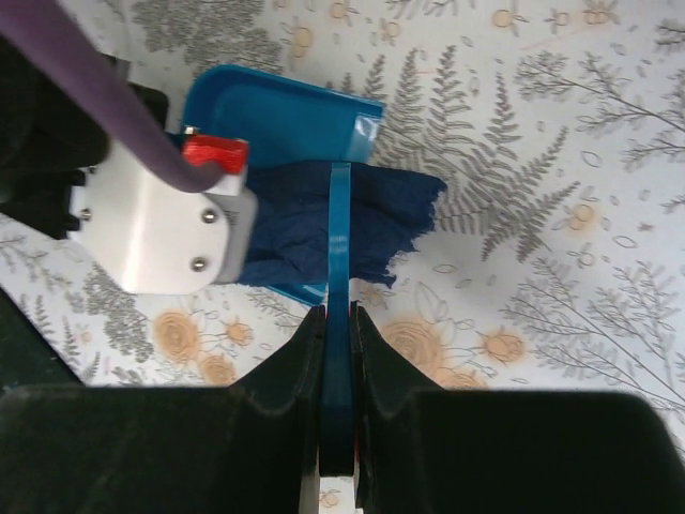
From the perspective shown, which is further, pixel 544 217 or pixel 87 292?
pixel 87 292

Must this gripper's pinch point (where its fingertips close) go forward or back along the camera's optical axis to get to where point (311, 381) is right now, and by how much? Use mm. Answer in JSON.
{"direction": "back", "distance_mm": 65}

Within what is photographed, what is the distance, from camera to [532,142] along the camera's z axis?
0.21 metres

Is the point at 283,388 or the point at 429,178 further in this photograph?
the point at 429,178

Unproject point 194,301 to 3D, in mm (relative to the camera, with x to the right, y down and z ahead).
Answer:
(-107, 28, 301)

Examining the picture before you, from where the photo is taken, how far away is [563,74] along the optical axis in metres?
0.20

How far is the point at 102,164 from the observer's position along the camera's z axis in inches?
6.31

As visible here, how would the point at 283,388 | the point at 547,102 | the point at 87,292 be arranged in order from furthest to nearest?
the point at 87,292, the point at 547,102, the point at 283,388

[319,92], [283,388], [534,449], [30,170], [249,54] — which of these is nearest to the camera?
[534,449]

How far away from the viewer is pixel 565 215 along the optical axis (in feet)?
0.71

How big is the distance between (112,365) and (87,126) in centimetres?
25.4

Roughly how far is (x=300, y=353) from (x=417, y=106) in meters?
0.17

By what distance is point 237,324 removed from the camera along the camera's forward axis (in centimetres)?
29.3

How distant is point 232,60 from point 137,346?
22.2 cm

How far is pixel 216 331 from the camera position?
299 mm

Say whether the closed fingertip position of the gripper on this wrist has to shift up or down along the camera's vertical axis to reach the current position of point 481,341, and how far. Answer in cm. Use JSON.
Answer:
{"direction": "down", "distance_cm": 2.7}

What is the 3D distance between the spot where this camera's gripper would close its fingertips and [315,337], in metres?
0.04

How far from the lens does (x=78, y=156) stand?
14.9cm

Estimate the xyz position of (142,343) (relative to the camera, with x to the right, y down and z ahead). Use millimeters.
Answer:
(-155, 63, 324)

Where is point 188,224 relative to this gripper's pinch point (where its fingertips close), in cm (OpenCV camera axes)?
(-5.5, -3.3, 0.3)

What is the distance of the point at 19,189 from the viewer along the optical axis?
0.541 feet

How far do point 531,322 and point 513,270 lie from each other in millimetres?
31

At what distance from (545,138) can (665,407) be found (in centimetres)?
15.4

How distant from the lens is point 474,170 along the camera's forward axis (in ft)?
0.74

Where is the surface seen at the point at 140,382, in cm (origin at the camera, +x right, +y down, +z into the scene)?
(-16.1, 9.6, 33.2)

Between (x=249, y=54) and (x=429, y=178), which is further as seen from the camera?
(x=249, y=54)
